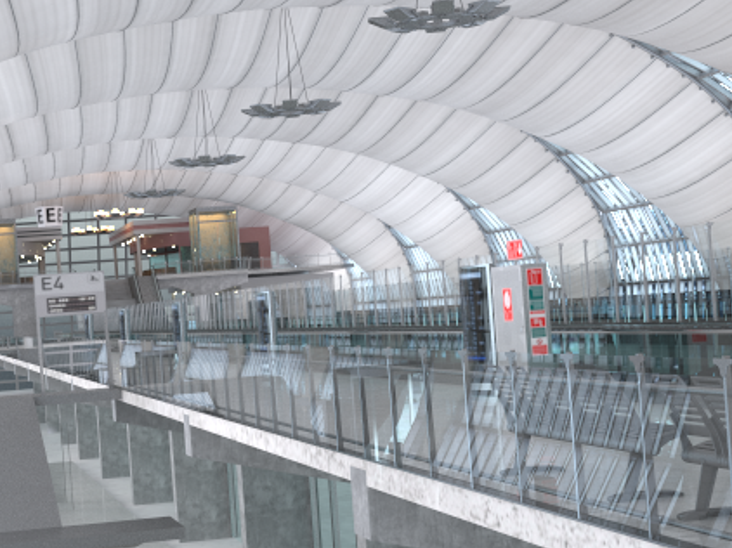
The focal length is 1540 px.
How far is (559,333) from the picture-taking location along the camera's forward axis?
21.9 meters

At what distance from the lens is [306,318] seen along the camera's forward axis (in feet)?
138

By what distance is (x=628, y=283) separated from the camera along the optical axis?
76.0 ft

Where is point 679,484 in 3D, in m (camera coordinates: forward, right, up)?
(8.53, 1.69, -1.15)

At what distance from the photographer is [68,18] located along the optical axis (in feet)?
158

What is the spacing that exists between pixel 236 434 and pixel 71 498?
110 feet

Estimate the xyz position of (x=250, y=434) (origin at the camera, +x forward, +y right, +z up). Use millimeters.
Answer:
(19603, -1478, -2055)

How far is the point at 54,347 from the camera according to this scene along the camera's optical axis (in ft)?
159

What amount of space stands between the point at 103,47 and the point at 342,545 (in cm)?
3567

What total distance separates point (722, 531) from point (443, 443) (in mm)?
4341

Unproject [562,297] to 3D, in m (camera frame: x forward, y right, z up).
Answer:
(25.38, 3.17, -0.39)

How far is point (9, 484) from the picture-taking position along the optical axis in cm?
2803

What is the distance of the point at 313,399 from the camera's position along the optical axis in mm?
16264

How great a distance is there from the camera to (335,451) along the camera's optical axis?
15565 millimetres

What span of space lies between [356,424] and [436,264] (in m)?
16.9

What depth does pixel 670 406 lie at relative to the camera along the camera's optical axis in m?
8.57

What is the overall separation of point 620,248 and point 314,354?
8545mm

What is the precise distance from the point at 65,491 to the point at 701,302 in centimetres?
3542
